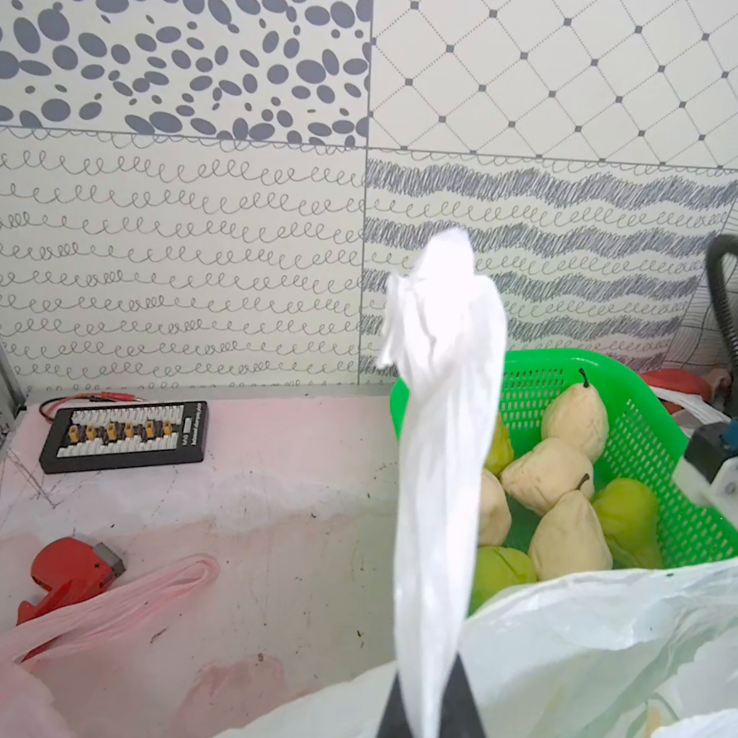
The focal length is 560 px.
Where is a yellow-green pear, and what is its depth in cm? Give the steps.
Position in the image: (566, 542)
Edge pixels: (529, 552), (600, 526)
Size in the image = √((600 - 529)² + (552 - 526)²) = 76 px
Real size ≈ 6.3 cm
Depth = focal length × real size / size in the image = 560 × 6.3 / 76 = 46.4 cm
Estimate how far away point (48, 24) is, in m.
0.430
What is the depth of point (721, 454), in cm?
36.2
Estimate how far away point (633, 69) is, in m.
0.520
